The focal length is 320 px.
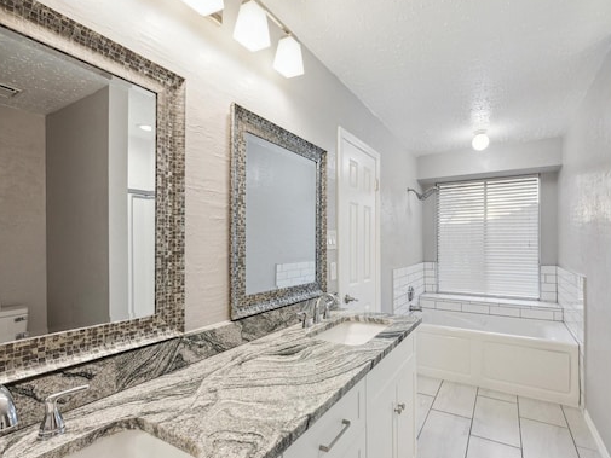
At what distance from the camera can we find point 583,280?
215 centimetres

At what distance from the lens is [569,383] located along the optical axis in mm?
2311

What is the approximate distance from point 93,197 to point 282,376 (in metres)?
0.76

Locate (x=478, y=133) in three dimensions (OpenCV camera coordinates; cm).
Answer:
(175, -96, 307)

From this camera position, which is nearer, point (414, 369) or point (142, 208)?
point (142, 208)

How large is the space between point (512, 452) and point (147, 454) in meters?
2.19

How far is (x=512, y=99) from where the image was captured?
7.74ft

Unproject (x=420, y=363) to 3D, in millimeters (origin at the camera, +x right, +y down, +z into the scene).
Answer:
(1144, 1328, 2976)

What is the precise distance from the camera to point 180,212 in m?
1.14

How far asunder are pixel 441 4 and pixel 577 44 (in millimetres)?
918

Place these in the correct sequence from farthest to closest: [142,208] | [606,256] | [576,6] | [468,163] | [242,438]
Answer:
[468,163]
[606,256]
[576,6]
[142,208]
[242,438]

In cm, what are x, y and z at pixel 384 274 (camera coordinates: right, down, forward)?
(73, 42, 283)

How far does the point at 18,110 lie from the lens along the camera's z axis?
814mm

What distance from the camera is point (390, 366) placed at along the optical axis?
1344 mm

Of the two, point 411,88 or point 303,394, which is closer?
point 303,394

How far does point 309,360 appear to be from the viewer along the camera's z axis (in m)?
1.14

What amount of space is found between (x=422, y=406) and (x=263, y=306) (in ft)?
6.07

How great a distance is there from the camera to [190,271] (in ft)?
3.89

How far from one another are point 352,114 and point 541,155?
7.72 feet

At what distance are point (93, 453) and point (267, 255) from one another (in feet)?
3.08

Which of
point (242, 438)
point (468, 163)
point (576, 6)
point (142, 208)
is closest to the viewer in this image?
point (242, 438)

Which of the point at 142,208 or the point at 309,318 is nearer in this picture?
the point at 142,208

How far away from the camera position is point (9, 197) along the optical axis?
2.61ft
